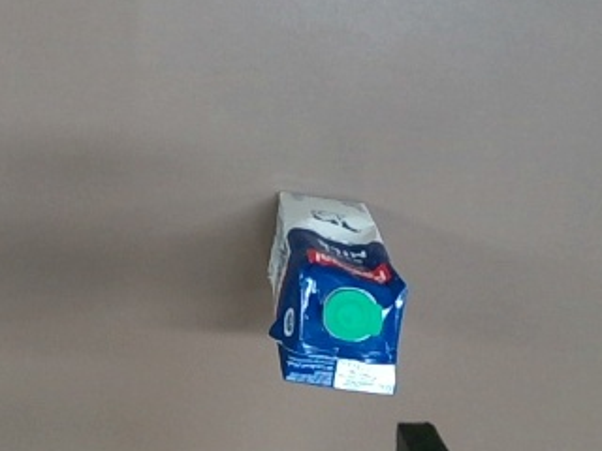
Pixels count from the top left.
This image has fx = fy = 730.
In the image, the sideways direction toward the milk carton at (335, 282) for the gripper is right.
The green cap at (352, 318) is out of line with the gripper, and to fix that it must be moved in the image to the left.
